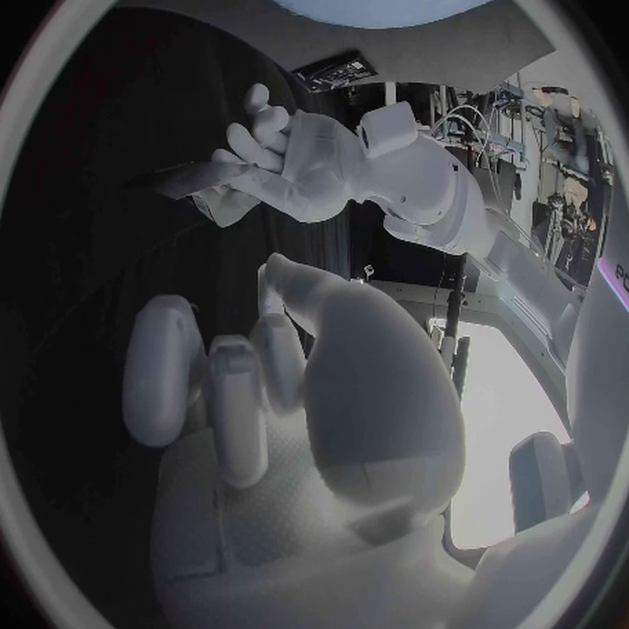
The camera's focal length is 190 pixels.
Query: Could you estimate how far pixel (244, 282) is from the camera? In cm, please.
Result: 79.8 centimetres.
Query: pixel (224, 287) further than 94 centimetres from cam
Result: Nope.
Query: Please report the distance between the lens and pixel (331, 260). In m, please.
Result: 2.103 metres.
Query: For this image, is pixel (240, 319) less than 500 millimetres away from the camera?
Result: Nope.
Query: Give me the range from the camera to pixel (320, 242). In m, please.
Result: 1.697 metres.
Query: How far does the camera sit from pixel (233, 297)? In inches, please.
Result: 29.1 inches.
